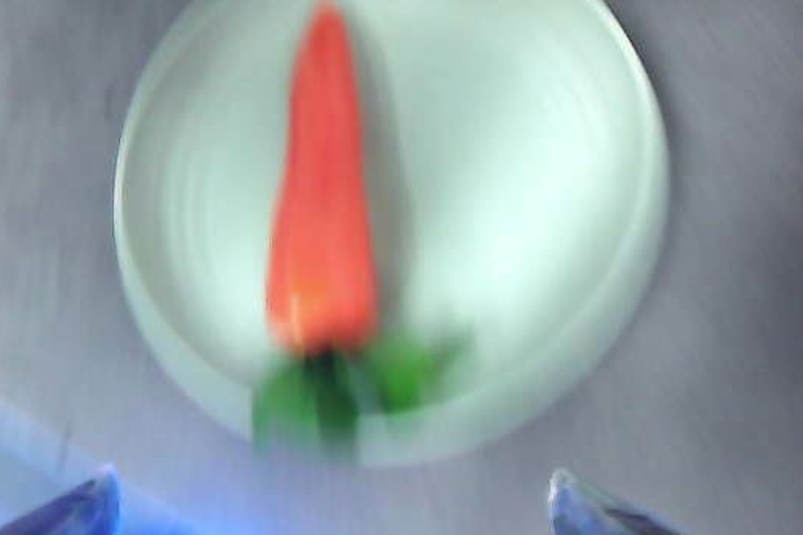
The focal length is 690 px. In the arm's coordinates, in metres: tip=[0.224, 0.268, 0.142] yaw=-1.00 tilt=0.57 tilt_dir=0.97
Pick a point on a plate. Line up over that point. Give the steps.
Plate: pixel (526, 162)
Spot straight below the gripper: (420, 479)
Gap right in the image ≈ 0.042 m
Gap up in the image ≈ 0.118 m
Image right, in the arm's axes = (cos(yaw), sin(yaw)) = (cos(-1.00), sin(-1.00)) = (0.540, -0.841)
Image up, in the arm's axes = (-sin(yaw), cos(yaw)) = (0.841, 0.540)
Move = gap right × image right + gap up × image up = 0.042 × (0.540, -0.841) + 0.118 × (0.841, 0.540) = (0.122, 0.028) m
Target = tip + move = (0.224, 0.268) + (0.122, 0.028) = (0.346, 0.296) m
Length of the move = √(0.122² + 0.028²) = 0.125 m
Lined up before moving (within 0.02 m)? 0.125 ≥ 0.02, so no
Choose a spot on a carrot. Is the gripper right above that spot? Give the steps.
Carrot: pixel (323, 222)
Spot straight below the gripper: (420, 479)
Gap right in the image ≈ -0.028 m
Gap up in the image ≈ 0.089 m
Image right, in the arm's axes = (cos(yaw), sin(yaw)) = (cos(-1.00), sin(-1.00)) = (0.540, -0.841)
Image up, in the arm's axes = (-sin(yaw), cos(yaw)) = (0.841, 0.540)
Move = gap right × image right + gap up × image up = -0.028 × (0.540, -0.841) + 0.089 × (0.841, 0.540) = (0.060, 0.072) m
Target = tip + move = (0.224, 0.268) + (0.060, 0.072) = (0.284, 0.340) m
Length of the move = √(0.060² + 0.072²) = 0.094 m
Lined up (within 0.02 m)? 0.094 ≥ 0.02, so no
